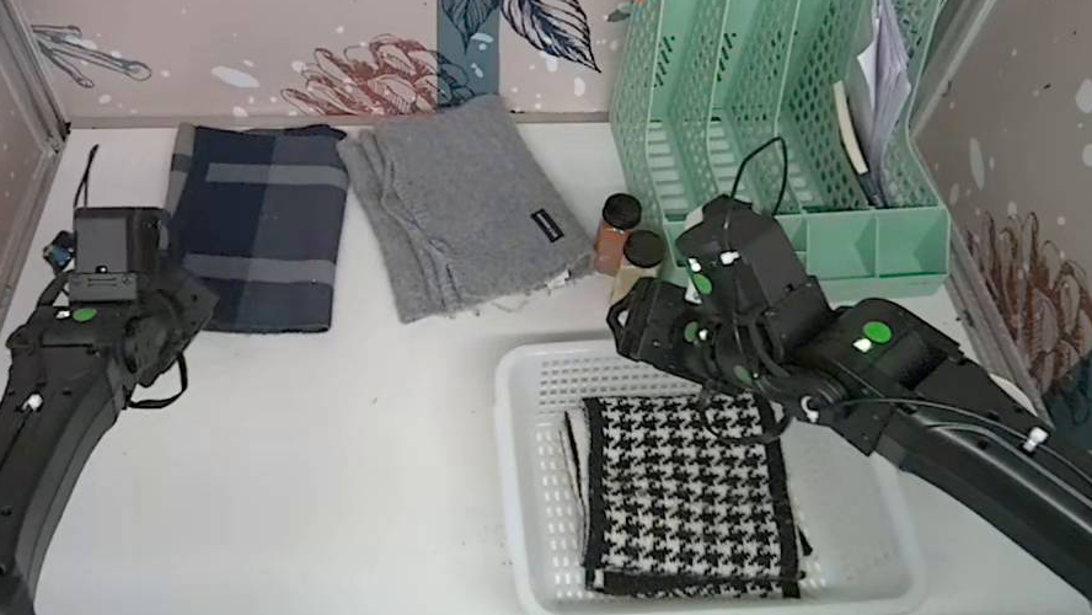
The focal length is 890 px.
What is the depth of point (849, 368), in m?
0.520
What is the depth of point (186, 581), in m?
0.853
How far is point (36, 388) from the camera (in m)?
0.553
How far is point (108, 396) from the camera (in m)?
0.581
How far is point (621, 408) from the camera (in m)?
0.899
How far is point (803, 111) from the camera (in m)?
1.176
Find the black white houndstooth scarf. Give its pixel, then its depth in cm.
(688, 495), 83.2 cm
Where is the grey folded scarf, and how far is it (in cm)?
(458, 207), 108.8 cm
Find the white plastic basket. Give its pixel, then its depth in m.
(852, 578), 0.827 m
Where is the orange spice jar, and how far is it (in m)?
(620, 214), 1.007 m
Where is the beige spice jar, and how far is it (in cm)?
(641, 256), 97.0 cm
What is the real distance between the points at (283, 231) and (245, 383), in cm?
19.4
